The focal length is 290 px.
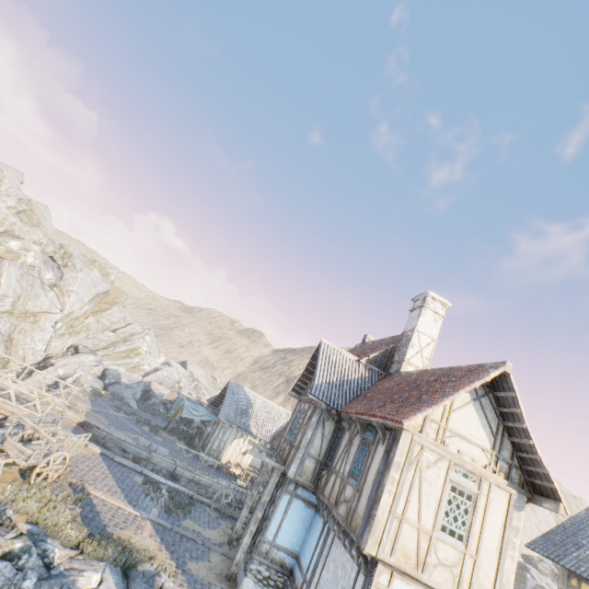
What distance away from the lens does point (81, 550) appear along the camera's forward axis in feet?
27.8

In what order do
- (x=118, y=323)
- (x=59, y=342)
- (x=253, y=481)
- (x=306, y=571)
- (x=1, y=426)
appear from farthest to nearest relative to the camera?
(x=118, y=323) > (x=59, y=342) > (x=253, y=481) > (x=1, y=426) > (x=306, y=571)

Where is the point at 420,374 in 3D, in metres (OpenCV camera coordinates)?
(5.17, 3.28, 12.12)

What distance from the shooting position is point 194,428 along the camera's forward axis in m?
32.3

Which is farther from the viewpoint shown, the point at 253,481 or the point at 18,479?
the point at 253,481

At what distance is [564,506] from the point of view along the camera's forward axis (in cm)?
773

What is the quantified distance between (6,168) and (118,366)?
2528 cm

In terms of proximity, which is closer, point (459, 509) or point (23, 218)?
point (459, 509)

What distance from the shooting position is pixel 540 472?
8.19 metres

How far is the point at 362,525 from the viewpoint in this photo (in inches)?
298

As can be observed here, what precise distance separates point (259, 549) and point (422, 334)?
11594mm

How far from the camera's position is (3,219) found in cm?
2967

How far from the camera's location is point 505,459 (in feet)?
28.3

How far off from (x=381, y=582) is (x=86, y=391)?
26.4 metres

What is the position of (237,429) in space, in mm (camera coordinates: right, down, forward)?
(-4844, 11538, 25203)

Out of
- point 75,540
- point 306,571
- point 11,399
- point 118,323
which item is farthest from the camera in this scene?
point 118,323

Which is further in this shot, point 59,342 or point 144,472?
point 59,342

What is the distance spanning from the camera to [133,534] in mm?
10469

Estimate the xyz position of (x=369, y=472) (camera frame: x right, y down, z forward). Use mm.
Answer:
(2171, 5154, 8523)

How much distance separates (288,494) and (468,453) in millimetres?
7053

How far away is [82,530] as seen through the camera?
30.6 ft

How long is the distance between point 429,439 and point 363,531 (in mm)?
2961

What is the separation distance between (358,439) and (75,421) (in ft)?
58.7
